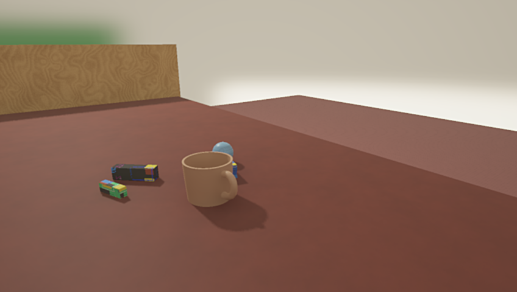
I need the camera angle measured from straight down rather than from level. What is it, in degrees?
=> 72 deg
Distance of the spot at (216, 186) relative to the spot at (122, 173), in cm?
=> 20.7 cm
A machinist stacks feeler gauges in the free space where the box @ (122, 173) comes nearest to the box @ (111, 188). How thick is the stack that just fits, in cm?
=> 3.6 cm
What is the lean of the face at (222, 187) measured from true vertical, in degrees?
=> 4 deg
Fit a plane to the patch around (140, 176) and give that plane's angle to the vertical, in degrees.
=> 0 deg
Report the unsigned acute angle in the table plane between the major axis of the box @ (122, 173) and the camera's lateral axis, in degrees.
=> 6 deg
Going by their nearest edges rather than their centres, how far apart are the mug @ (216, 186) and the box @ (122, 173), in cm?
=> 8.5 cm
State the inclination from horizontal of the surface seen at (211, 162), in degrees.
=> 87 deg
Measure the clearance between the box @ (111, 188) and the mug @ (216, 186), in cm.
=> 9.7 cm
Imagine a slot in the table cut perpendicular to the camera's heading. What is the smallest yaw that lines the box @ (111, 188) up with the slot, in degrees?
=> 30 deg
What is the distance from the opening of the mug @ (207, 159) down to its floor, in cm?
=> 6.0 cm
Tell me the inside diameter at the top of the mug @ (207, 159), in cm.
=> 7.2 cm
